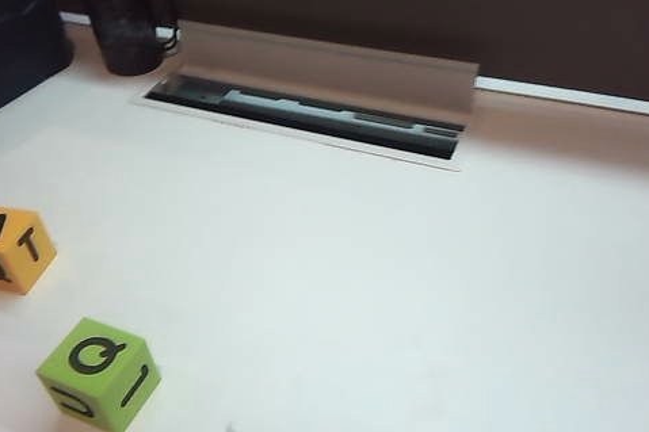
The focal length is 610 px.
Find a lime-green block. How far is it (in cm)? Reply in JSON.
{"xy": [99, 375], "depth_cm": 39.7}
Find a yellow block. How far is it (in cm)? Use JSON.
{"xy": [6, 249], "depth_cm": 48.9}
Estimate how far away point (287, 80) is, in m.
0.744
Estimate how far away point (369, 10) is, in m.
0.677
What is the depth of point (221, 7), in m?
0.754
